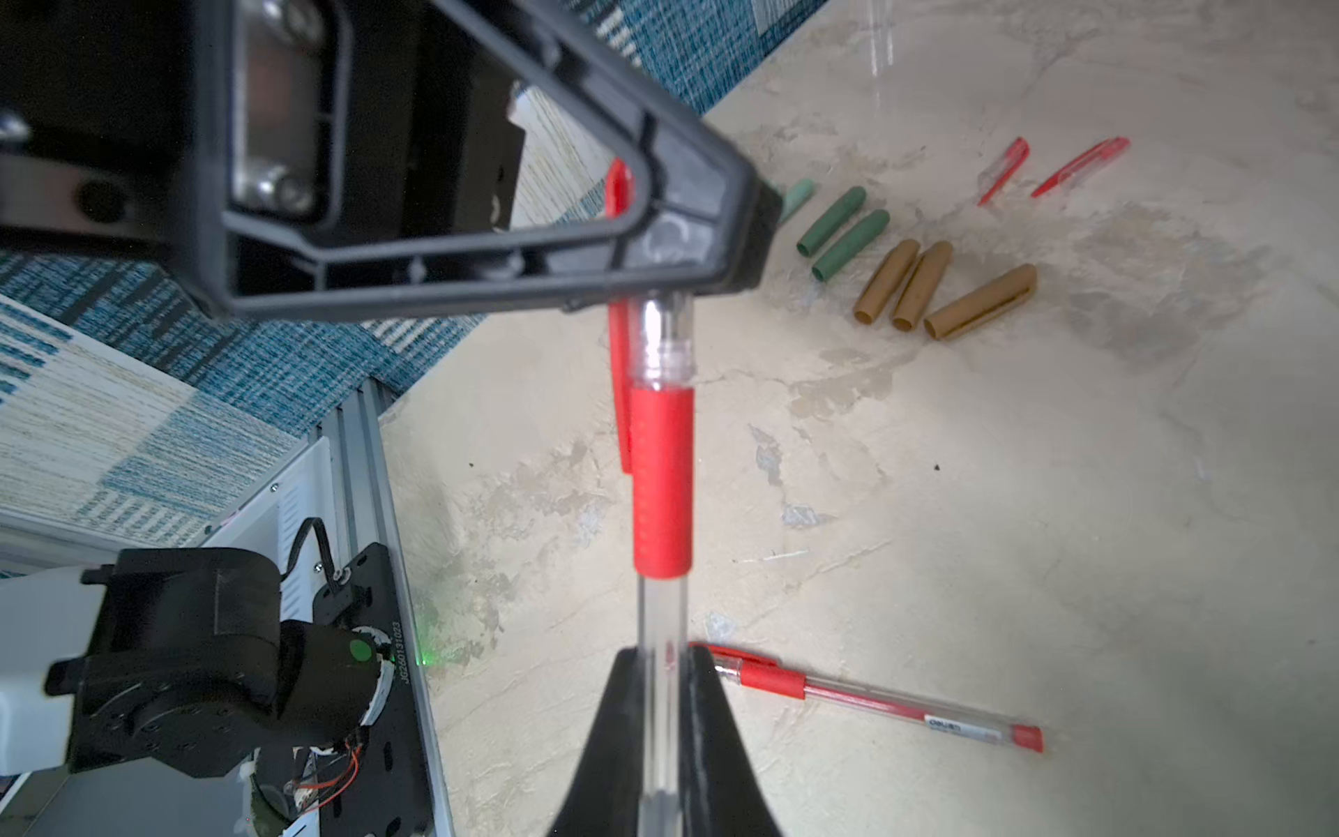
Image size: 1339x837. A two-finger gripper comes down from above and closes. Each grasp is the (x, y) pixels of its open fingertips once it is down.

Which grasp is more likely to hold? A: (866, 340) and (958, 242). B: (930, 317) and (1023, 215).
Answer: A

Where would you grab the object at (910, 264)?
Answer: [[896, 349], [946, 234]]

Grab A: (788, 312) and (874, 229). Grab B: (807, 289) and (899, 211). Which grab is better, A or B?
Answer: B

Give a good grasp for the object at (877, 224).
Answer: [[805, 289], [897, 210]]

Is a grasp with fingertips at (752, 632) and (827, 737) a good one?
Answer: No

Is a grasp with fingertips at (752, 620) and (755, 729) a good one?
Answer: Yes

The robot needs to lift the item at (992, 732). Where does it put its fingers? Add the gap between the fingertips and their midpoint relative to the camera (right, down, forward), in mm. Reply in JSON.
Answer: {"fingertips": [[788, 757], [801, 617]], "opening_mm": 54, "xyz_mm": [61, 116, 217]}

